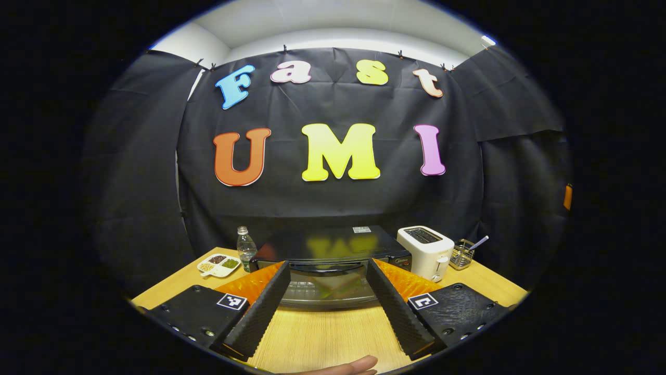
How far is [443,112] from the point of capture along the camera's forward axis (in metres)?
0.728

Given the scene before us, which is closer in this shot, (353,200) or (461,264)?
(461,264)

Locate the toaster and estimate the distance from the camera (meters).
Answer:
(425, 250), 0.365 meters

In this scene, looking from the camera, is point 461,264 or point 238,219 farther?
point 238,219

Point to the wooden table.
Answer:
(322, 338)

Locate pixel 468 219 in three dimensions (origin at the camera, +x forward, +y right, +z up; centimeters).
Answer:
(78.0, 87.3, -21.1)

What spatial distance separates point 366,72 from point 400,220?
96.3cm

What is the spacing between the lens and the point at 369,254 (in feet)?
0.989

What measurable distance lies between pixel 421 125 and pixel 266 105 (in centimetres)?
82.5

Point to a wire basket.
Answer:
[463, 254]

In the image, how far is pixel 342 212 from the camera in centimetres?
72.4

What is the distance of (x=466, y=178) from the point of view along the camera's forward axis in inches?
30.04

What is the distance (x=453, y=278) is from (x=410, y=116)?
2.878 ft

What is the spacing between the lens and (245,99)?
68.1cm

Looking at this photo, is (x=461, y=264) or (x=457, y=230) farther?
(x=457, y=230)

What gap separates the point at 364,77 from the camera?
73.0cm

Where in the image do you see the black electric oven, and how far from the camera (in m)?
(328, 247), 0.353 m

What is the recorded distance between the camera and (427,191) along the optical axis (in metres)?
0.759

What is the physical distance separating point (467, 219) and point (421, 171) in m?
0.526

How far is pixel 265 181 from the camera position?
712 millimetres

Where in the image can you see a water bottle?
(245, 247)

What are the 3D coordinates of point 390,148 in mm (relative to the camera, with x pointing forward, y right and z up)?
(755, 289, 229)
